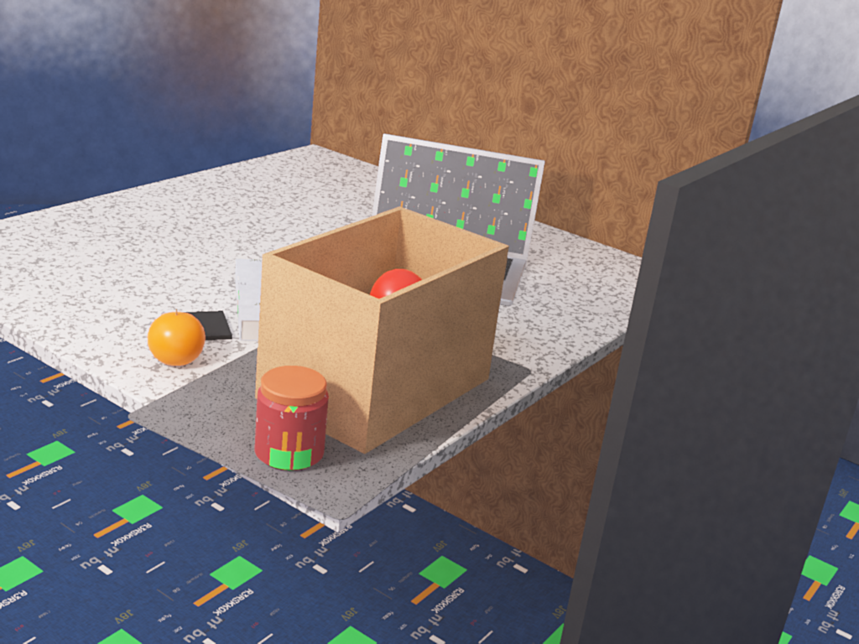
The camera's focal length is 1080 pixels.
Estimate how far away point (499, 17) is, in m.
2.24
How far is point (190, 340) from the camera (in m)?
1.55
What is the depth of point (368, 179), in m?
2.46
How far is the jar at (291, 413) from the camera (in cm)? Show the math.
True size ≈ 13.3 cm
Edges: (289, 470), (294, 365)
Apparent size = √((294 − 289)² + (470 − 365)²) = 105 px
Depth = focal length × true size / apparent size = 1080 × 13.3 / 105 = 136.8 cm
